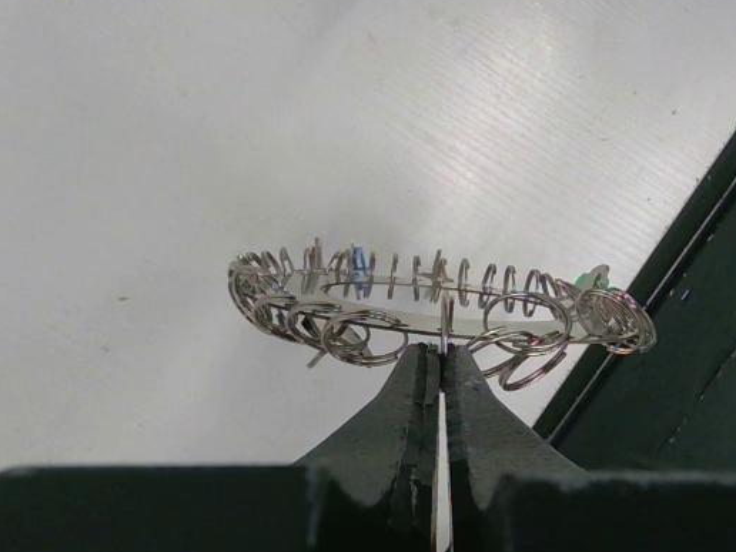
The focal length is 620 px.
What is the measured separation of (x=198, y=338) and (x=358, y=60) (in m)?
0.21

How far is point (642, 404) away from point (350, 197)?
24.4 centimetres

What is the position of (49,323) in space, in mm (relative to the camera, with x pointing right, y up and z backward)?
(-205, -31, -431)

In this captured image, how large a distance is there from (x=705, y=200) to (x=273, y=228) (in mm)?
287

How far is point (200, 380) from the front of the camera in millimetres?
429

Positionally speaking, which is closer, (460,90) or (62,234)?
(460,90)

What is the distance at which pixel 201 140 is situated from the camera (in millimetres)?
407

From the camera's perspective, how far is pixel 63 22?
1.323 feet

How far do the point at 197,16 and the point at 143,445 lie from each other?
0.922ft

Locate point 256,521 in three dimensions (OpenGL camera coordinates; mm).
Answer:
(-6, -13, -33)

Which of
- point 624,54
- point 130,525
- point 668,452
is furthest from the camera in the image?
point 668,452

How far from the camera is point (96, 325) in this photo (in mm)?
429

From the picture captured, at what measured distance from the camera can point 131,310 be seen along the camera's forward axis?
0.43m

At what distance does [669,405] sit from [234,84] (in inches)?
14.12

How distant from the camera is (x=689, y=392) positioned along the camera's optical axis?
0.40 m

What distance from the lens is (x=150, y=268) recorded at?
0.42 meters

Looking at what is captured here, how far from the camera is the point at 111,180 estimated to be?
415 millimetres

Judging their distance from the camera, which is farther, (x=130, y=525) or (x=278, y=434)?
(x=278, y=434)

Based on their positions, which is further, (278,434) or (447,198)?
(278,434)

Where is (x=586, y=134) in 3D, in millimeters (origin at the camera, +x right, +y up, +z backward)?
(142, 91, -387)

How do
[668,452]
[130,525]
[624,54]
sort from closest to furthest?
[130,525]
[624,54]
[668,452]

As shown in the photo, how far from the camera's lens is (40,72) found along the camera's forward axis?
0.41m

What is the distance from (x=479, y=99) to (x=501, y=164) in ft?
0.14
